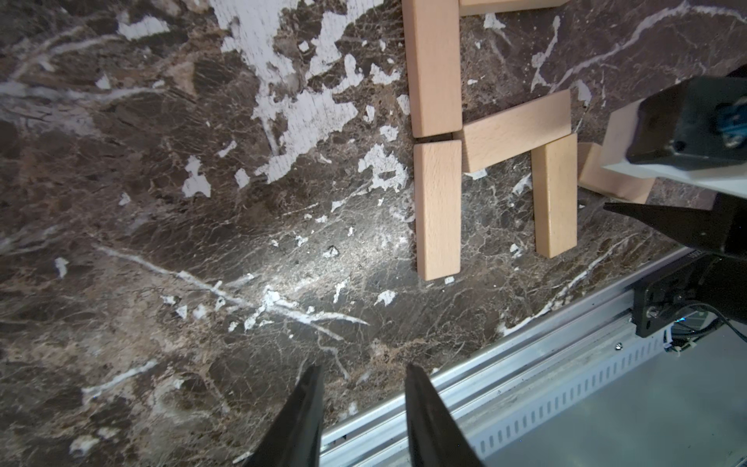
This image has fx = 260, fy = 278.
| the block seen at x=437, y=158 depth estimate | 16.7 cm |
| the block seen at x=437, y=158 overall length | 8.8 cm |
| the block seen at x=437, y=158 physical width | 3.2 cm |
